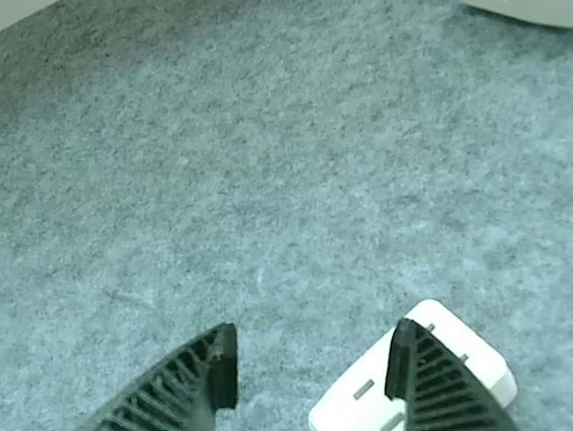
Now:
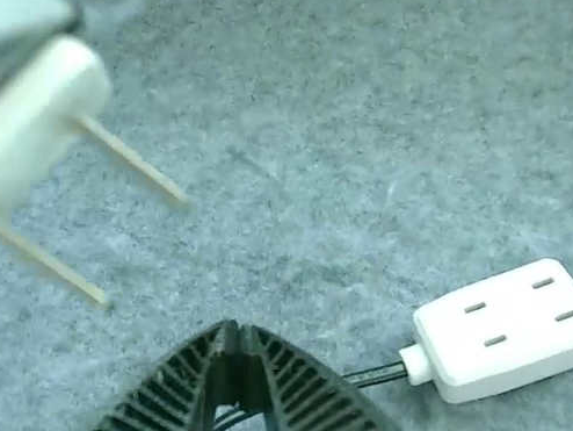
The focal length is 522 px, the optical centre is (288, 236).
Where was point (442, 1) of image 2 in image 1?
[264, 60]
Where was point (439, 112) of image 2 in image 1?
[289, 173]
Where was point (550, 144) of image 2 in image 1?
[403, 164]
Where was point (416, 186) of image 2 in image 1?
[288, 261]
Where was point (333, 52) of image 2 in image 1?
[178, 151]
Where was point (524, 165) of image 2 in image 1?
[385, 197]
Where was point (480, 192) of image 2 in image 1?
[351, 242]
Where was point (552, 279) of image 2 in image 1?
[433, 324]
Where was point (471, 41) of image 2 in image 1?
[299, 89]
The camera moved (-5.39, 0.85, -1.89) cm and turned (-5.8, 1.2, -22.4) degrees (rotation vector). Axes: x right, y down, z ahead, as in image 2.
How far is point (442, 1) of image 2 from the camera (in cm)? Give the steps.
In image 1: (264, 60)
Lens distortion: small
Corrected for the turn = (264, 60) rotated by (5.8, -1.2, 22.4) degrees = (334, 2)
Parallax in x = 334 - 442 = -108 px
Pixels from centre = 334 - 288 = 46 px
Depth = (focal length · move right - pixels from centre · move ahead) / parallax = (522 · (-5.39) - 46 · (-1.89)) / (-108) = (-2813.58 - (-86.94)) / (-108) = -2726.64 / (-108) = 25.2 cm
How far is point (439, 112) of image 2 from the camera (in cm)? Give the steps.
In image 1: (289, 173)
Lens distortion: small
Corrected for the turn = (289, 173) rotated by (5.8, -1.2, 22.4) degrees = (313, 123)
Parallax in x = 313 - 439 = -126 px
Pixels from centre = 313 - 288 = 25 px
Depth = (focal length · move right - pixels from centre · move ahead) / parallax = (522 · (-5.39) - 25 · (-1.89)) / (-126) = (-2813.58 - (-47.25)) / (-126) = -2766.33 / (-126) = 22.0 cm
